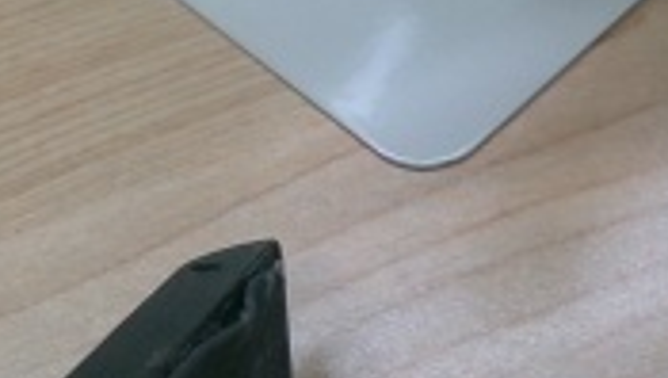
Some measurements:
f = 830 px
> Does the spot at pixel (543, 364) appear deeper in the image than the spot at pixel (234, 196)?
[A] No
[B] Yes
[A]
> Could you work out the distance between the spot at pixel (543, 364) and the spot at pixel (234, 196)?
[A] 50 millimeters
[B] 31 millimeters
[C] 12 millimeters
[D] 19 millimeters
[A]
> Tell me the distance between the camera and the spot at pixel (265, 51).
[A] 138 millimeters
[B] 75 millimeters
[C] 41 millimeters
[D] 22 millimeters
[A]
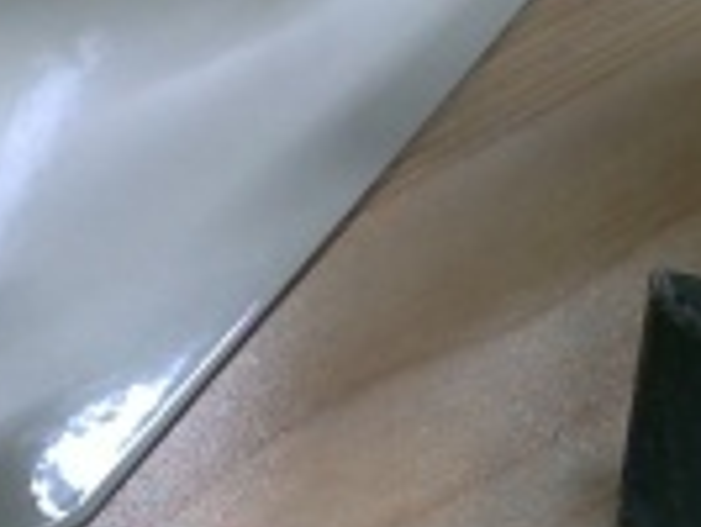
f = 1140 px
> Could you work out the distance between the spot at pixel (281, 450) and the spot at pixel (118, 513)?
16 millimeters
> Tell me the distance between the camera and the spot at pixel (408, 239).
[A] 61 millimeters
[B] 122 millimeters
[B]
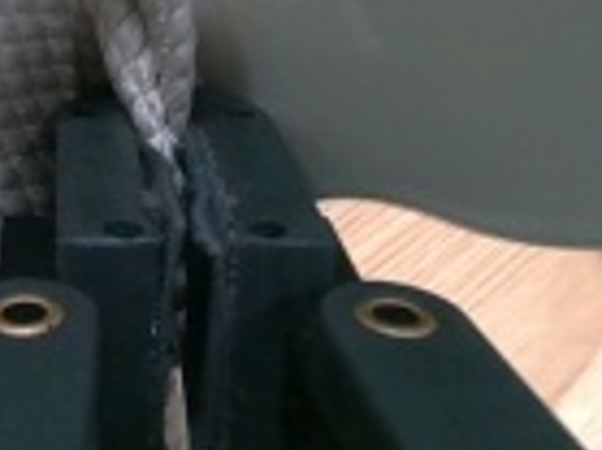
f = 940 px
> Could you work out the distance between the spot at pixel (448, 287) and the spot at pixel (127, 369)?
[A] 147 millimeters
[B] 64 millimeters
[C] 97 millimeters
[C]
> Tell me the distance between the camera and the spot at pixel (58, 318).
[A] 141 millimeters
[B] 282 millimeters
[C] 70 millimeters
[C]
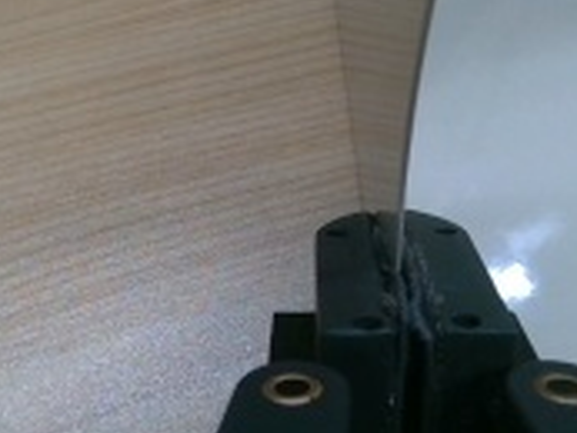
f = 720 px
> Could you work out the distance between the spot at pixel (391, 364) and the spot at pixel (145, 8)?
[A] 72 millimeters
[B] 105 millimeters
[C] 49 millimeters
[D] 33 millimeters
[B]
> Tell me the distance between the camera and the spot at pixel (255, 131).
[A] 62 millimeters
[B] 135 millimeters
[B]
